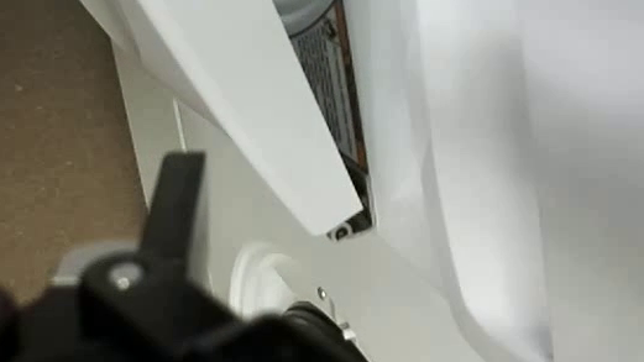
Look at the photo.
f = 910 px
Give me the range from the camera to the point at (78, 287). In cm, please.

11.4

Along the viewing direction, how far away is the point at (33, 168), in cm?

93.5

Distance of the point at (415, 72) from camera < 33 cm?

yes

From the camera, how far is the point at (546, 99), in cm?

20.1

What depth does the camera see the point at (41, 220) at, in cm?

95.9

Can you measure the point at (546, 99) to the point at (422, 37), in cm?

5.2

